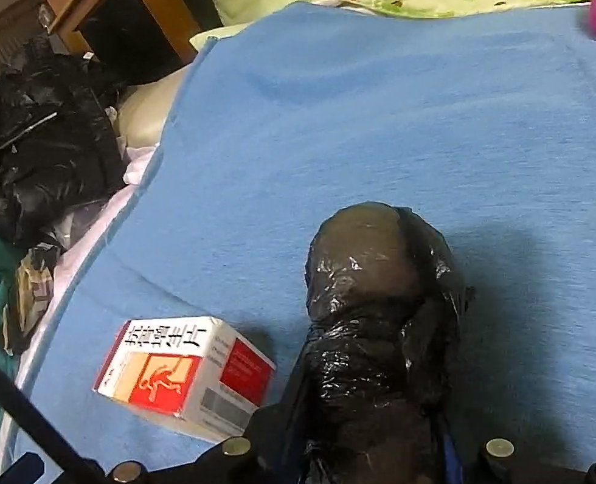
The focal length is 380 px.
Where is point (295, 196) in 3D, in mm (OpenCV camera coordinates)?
(-2, -32, 261)

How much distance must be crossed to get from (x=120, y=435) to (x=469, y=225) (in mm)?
237

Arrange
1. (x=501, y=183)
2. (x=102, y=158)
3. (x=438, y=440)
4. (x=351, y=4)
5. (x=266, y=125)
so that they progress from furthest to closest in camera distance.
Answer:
(x=102, y=158) → (x=351, y=4) → (x=266, y=125) → (x=501, y=183) → (x=438, y=440)

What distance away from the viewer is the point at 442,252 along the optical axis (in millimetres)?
120

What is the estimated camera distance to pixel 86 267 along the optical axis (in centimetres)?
40.4

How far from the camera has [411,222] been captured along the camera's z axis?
0.12 meters

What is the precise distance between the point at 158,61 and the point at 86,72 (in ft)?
0.64

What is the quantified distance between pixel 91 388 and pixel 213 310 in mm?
133

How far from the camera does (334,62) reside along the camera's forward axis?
1.297 feet

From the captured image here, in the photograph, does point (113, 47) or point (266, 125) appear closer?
point (266, 125)

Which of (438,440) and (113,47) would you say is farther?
(113,47)

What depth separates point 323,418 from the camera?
0.322 ft

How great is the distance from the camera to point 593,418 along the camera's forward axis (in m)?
0.08

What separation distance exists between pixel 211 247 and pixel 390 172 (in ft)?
0.46

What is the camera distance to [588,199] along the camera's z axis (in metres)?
0.13

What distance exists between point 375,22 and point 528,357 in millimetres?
469

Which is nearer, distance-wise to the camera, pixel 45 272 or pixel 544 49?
pixel 544 49

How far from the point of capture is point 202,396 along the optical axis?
134mm

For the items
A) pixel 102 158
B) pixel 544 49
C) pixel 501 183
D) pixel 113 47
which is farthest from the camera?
pixel 113 47

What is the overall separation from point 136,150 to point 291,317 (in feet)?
1.89

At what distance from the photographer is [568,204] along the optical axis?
0.14m

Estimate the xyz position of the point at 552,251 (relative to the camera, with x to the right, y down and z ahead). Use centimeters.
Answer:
(10.5, 0.2, 12.9)

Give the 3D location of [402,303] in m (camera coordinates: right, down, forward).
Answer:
(0.031, 0.018, 0.109)
